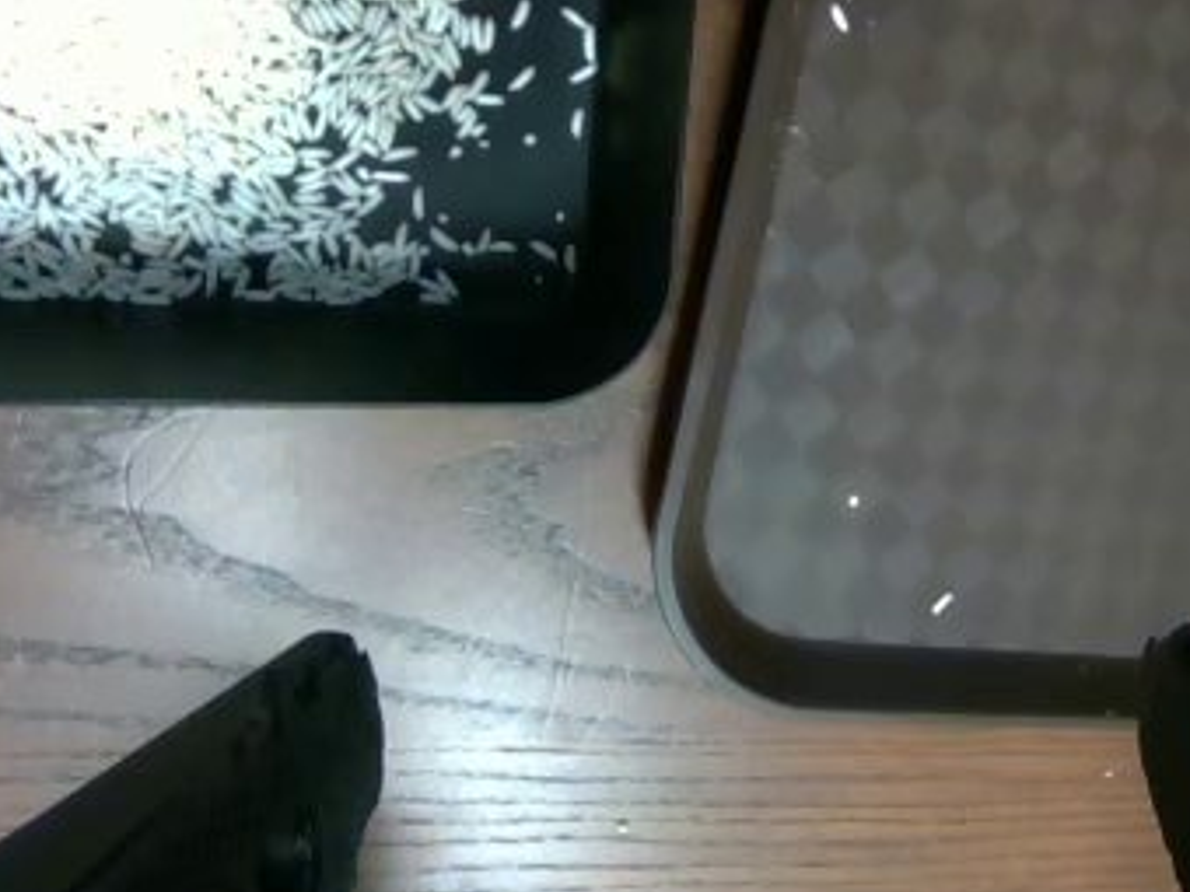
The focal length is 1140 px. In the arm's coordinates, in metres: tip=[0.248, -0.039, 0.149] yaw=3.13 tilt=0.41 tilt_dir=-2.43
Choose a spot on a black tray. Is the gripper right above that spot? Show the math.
Black tray: pixel (544, 334)
Where the gripper would land: (525, 331)
Gap right in the picture ≈ 0.004 m
Gap up in the picture ≈ -0.002 m
Picture right, in the arm's axes = (cos(yaw), sin(yaw)) = (cos(3.13), sin(3.13)) = (-1.000, 0.012)
Picture up, in the arm's axes = (-sin(yaw), cos(yaw)) = (-0.012, -1.000)
Move = gap right × picture right + gap up × picture up = 0.004 × (-1.000, 0.012) + (-0.002) × (-0.012, -1.000) = (-0.004, 0.002) m
Target = tip + move = (0.248, -0.039) + (-0.004, 0.002) = (0.244, -0.037) m
Length of the move = √((-0.004)² + 0.002²) = 0.004 m
Lined up (within 0.02 m)? 0.004 < 0.02, so yes
